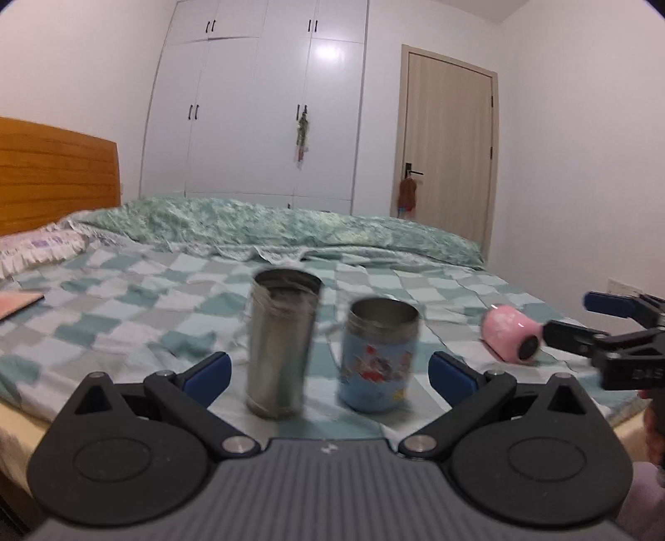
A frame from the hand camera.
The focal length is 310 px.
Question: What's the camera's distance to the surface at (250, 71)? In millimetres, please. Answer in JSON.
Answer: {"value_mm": 2024}

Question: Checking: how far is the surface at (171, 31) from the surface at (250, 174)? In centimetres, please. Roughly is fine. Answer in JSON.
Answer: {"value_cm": 167}

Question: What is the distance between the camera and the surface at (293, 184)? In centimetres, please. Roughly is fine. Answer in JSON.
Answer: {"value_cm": 227}

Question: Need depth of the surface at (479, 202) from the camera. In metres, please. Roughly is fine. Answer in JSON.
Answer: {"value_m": 2.41}

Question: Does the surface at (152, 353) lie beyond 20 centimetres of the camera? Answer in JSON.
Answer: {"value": true}

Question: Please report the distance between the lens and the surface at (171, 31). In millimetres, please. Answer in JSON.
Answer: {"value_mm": 1839}

